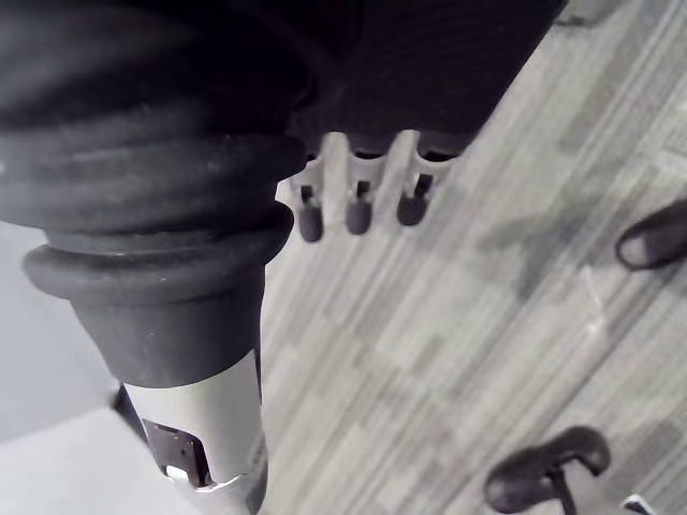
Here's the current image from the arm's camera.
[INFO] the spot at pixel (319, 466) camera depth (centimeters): 66
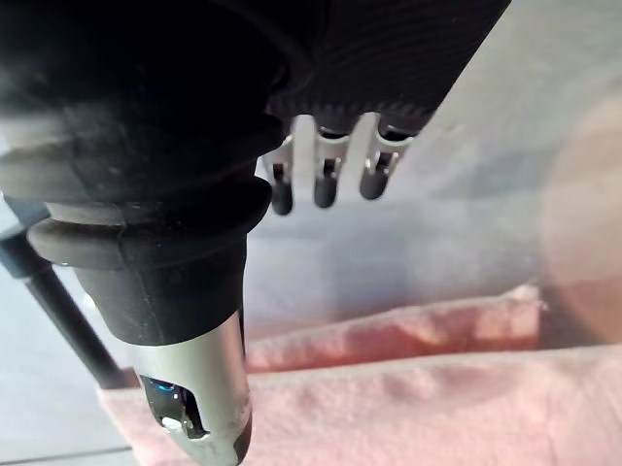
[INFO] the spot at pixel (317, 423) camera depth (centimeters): 24
